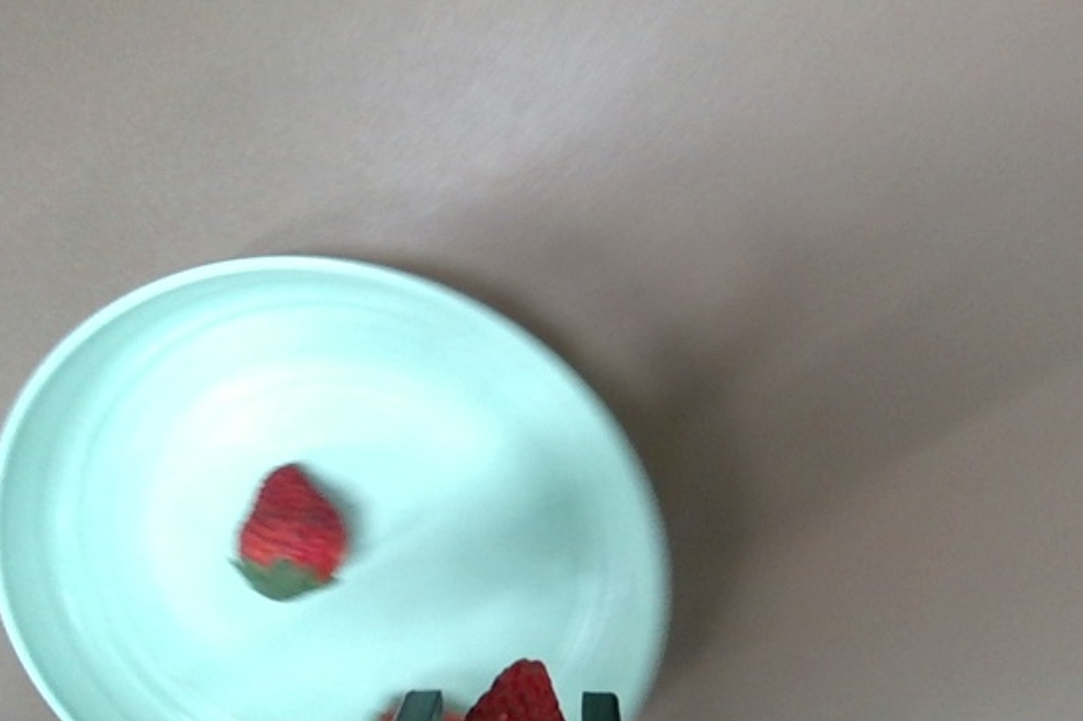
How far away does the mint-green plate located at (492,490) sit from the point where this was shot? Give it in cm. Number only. 23.2
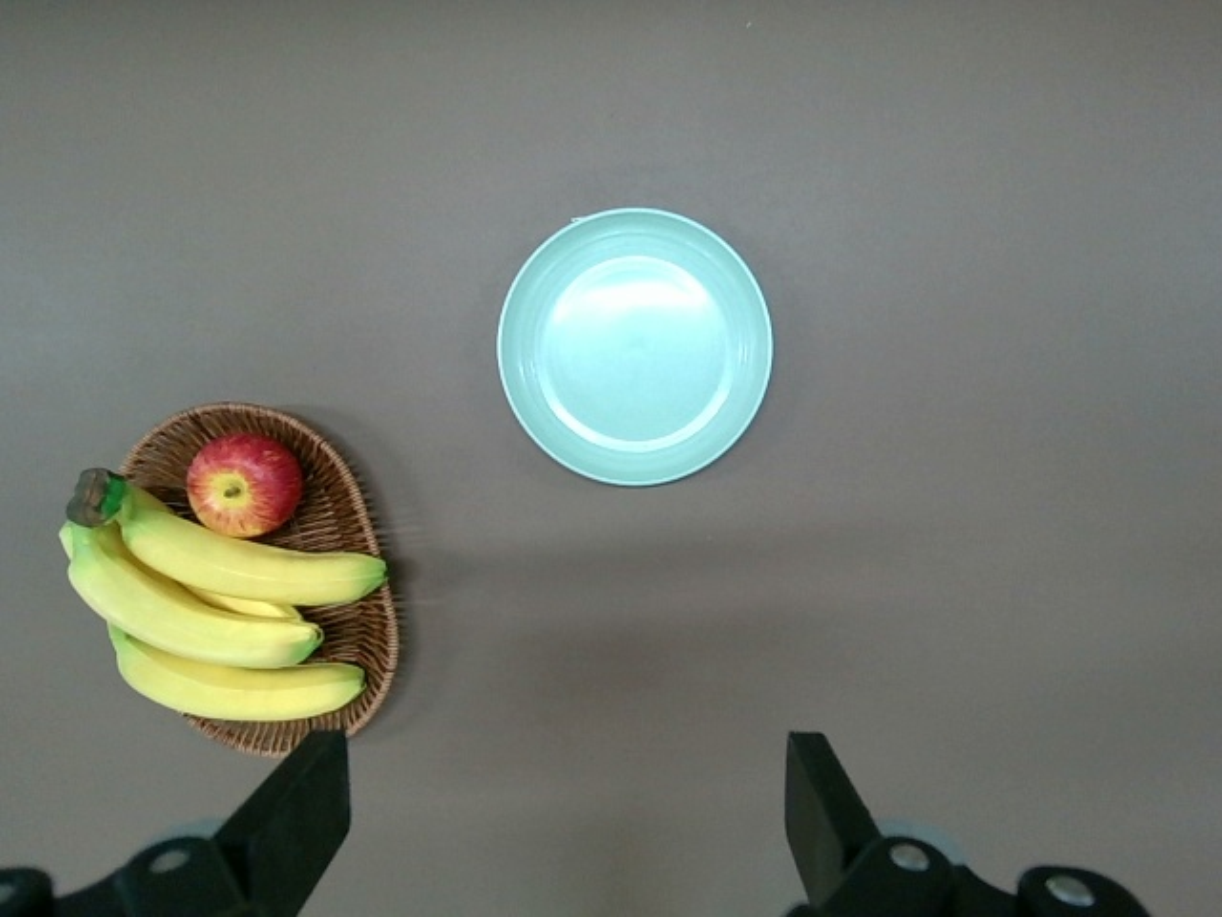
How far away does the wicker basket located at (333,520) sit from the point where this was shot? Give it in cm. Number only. 56.6
